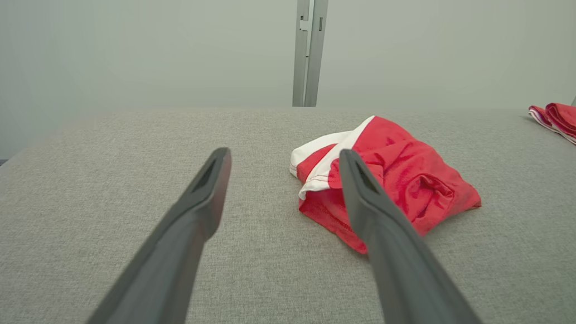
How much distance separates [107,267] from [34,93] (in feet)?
2.783

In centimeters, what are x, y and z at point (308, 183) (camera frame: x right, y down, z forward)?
(1.9, 1.9, 25.1)

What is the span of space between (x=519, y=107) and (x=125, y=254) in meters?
1.208

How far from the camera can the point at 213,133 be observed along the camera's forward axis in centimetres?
40.6

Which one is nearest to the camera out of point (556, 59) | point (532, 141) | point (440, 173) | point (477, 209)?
point (440, 173)

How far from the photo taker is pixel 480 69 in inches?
33.32

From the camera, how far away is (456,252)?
25.5cm

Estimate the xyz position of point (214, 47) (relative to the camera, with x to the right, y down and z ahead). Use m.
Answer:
(-0.204, -0.322, 0.729)

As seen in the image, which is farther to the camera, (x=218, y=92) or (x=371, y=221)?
(x=218, y=92)

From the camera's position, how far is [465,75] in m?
0.852

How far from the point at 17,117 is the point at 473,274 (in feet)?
3.806

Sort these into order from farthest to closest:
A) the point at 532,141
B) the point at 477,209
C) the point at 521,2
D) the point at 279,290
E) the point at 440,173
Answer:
the point at 521,2 → the point at 532,141 → the point at 477,209 → the point at 440,173 → the point at 279,290

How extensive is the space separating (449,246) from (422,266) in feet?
0.756

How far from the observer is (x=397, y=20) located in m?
0.740

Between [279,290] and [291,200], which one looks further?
[291,200]

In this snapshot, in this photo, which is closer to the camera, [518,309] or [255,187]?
[518,309]

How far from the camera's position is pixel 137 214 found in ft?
0.881

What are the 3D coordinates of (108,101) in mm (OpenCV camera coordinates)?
(-544, -183, 781)

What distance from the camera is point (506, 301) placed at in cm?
22.4

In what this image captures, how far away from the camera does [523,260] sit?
253 millimetres

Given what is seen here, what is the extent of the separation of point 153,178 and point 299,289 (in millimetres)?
208

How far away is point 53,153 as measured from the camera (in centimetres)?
36.2

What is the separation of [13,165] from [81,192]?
15.4 centimetres
